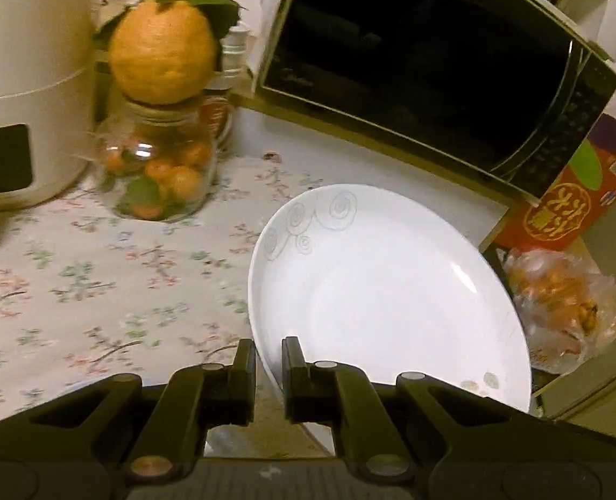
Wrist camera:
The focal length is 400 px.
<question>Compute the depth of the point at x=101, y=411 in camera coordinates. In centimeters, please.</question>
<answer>I'd say 7.1 cm.</answer>
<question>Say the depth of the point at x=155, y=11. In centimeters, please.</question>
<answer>I'd say 26.2 cm.</answer>
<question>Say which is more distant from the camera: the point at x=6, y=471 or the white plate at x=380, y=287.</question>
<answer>Looks like the white plate at x=380, y=287.</answer>
